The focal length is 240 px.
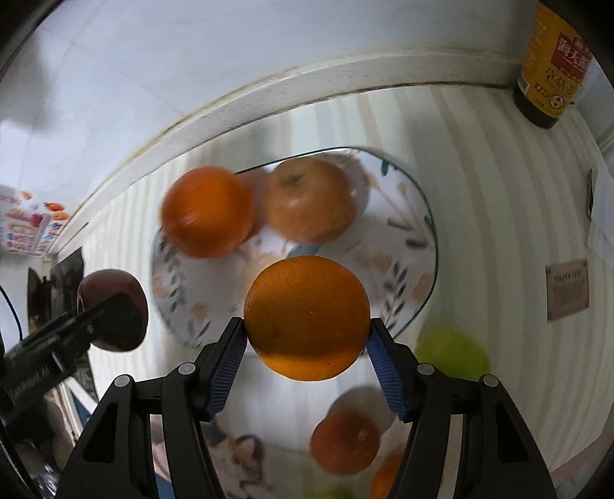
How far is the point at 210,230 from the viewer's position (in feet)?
0.499

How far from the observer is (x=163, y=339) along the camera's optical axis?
244 mm

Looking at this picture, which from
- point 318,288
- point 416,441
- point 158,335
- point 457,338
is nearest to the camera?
point 416,441

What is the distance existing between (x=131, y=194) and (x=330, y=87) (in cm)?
34.8

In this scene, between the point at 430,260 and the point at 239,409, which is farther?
the point at 239,409

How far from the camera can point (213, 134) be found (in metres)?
0.247

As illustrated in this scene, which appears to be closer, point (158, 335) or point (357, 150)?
point (357, 150)

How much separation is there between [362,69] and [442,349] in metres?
0.244

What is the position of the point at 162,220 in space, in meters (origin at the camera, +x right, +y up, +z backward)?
(-0.110, 0.031, -0.155)

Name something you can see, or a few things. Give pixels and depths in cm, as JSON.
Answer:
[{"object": "paler apple", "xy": [311, 199], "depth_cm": 12.9}, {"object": "small orange", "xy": [345, 441], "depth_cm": 12.3}]

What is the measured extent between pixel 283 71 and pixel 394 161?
14.2cm

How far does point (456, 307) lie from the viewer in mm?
150

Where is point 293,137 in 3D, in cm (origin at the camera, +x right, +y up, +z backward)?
(-1.2, 12.3, -21.3)

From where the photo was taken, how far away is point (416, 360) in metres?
0.075

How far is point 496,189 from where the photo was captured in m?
0.146

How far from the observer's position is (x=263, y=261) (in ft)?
0.654

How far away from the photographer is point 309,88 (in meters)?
0.193

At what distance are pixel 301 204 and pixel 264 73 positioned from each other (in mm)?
167
